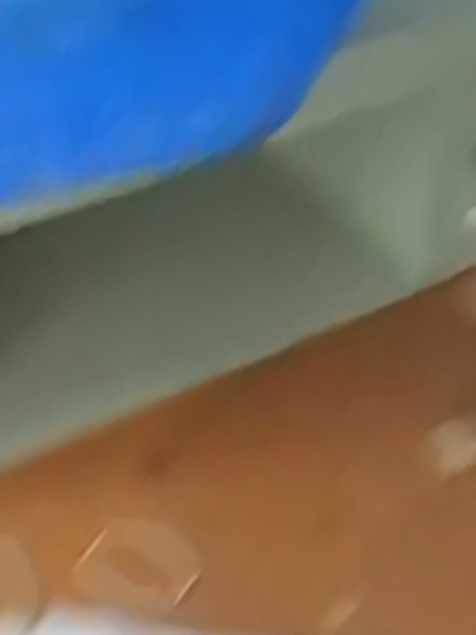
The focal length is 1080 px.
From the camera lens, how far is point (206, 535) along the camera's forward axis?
791 mm

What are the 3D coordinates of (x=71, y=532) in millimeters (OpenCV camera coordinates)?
(-125, 162, 816)

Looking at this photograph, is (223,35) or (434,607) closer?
(223,35)

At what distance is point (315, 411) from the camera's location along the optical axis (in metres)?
0.84

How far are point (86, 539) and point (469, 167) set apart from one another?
0.46 m

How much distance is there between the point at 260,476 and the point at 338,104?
328 mm

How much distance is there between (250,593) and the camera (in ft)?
2.54

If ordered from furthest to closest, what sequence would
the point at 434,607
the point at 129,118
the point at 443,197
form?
the point at 443,197 → the point at 434,607 → the point at 129,118

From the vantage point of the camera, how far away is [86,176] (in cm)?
65.4

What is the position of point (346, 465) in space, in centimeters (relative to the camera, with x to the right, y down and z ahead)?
(8.2, 11.2, 80.9)

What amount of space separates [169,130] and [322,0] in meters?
0.12

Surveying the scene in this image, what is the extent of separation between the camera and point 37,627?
0.73 m

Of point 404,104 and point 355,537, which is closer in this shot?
point 355,537

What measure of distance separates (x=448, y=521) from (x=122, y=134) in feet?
1.24

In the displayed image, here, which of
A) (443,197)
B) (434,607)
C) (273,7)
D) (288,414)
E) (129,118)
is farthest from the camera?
(443,197)

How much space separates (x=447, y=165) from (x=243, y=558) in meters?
0.40

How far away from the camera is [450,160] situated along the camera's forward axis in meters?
0.95

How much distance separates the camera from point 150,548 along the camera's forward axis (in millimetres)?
800

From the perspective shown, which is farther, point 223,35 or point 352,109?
point 352,109

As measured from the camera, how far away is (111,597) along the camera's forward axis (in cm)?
79.4

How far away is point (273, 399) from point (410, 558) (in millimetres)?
165

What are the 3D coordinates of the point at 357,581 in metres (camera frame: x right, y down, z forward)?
(0.086, 0.191, 0.766)

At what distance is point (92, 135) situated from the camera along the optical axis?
622mm
